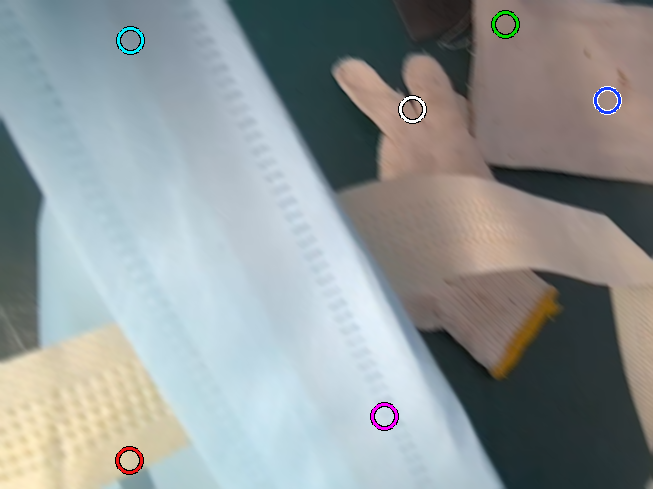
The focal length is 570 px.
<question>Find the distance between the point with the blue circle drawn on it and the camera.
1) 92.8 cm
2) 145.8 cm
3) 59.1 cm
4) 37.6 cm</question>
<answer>4</answer>
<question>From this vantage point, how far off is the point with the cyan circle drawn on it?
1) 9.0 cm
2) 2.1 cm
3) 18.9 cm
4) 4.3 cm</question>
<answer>1</answer>
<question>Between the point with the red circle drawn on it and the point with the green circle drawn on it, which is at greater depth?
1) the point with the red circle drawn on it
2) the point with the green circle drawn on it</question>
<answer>2</answer>
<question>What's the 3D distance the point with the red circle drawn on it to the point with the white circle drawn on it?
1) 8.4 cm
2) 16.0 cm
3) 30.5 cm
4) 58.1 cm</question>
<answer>3</answer>
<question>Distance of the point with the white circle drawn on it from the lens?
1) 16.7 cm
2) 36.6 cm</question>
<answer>2</answer>
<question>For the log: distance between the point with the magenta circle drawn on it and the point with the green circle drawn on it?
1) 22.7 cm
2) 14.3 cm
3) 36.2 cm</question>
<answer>3</answer>
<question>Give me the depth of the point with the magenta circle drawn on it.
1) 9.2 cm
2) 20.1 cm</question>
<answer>1</answer>
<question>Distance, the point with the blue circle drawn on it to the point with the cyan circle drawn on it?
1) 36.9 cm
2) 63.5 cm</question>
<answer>1</answer>
